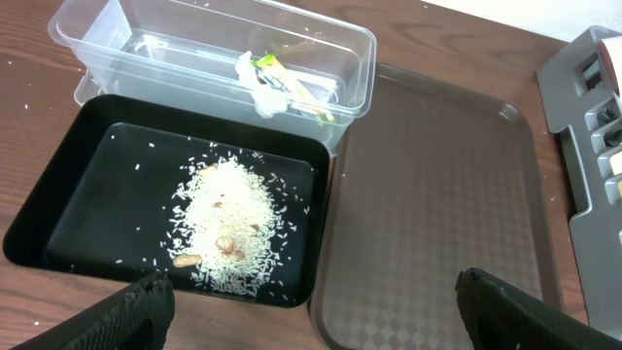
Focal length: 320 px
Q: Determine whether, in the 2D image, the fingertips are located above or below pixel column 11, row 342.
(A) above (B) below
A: (A) above
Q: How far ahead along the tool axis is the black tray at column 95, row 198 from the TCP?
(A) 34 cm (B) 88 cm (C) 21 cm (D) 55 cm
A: (C) 21 cm
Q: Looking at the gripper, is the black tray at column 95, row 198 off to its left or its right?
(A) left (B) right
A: (A) left
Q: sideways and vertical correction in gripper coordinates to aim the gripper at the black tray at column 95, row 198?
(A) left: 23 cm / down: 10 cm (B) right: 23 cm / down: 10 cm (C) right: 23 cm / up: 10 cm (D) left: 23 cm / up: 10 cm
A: (A) left: 23 cm / down: 10 cm
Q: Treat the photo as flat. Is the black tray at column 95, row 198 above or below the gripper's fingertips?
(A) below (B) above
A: (B) above
